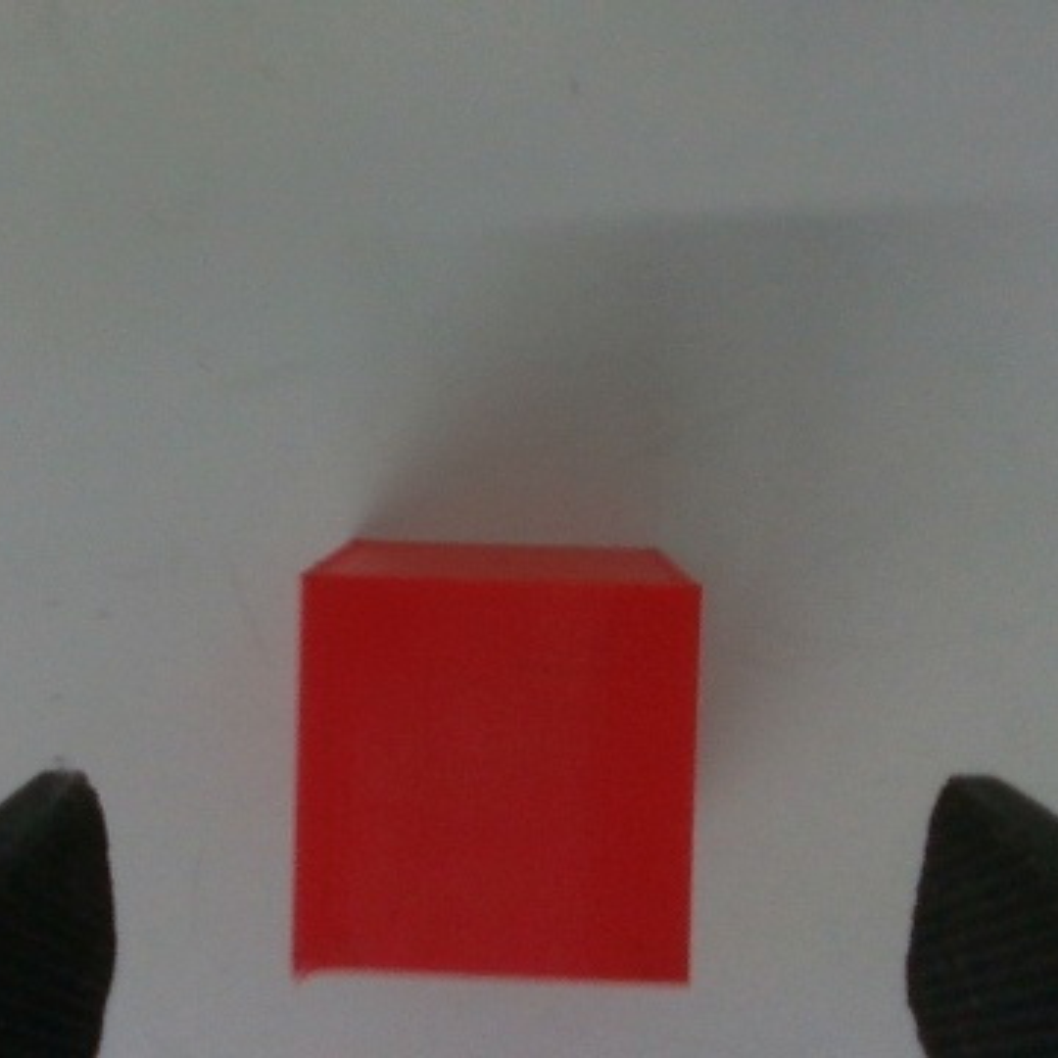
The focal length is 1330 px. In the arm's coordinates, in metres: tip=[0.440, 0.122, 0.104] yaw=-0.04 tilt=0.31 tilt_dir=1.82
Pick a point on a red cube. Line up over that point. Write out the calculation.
Red cube: at (498, 665)
Where the gripper would land: (523, 759)
Offset right in the picture ≈ -0.003 m
Offset up in the picture ≈ 0.012 m
Picture right, in the arm's axes = (cos(yaw), sin(yaw)) = (cos(-0.04), sin(-0.04)) = (0.999, -0.040)
Picture up, in the arm's axes = (-sin(yaw), cos(yaw)) = (0.040, 0.999)
Move = offset right × picture right + offset up × picture up = -0.003 × (0.999, -0.040) + 0.012 × (0.040, 0.999) = (-0.003, 0.012) m
New position = tip + move = (0.440, 0.122) + (-0.003, 0.012) = (0.437, 0.134) m
Length of the move = √((-0.003)² + 0.012²) = 0.012 m
Lined up before the move (within 0.02 m)? 0.012 < 0.02, so yes
